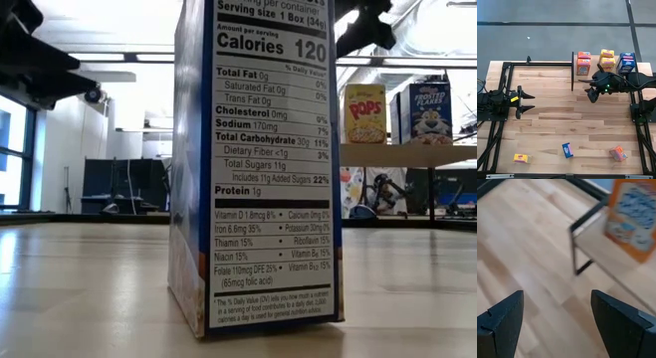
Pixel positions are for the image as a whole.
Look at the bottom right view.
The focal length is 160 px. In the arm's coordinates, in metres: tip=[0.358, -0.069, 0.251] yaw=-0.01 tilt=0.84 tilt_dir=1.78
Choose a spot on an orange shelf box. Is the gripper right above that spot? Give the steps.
Orange shelf box: pixel (645, 214)
Going straight down, the gripper lands at: (577, 330)
Gap right in the picture ≈ 0.084 m
Gap up in the picture ≈ 0.087 m
Picture right, in the arm's axes = (cos(yaw), sin(yaw)) = (cos(-0.01), sin(-0.01)) = (1.000, -0.010)
Picture up, in the arm's axes = (-sin(yaw), cos(yaw)) = (0.010, 1.000)
Move = gap right × picture right + gap up × picture up = 0.084 × (1.000, -0.010) + 0.087 × (0.010, 1.000) = (0.085, 0.086) m
New position = tip + move = (0.358, -0.069) + (0.085, 0.086) = (0.443, 0.017) m
Length of the move = √(0.085² + 0.086²) = 0.121 m
Lined up (within 0.02 m)? 0.121 ≥ 0.02, so no
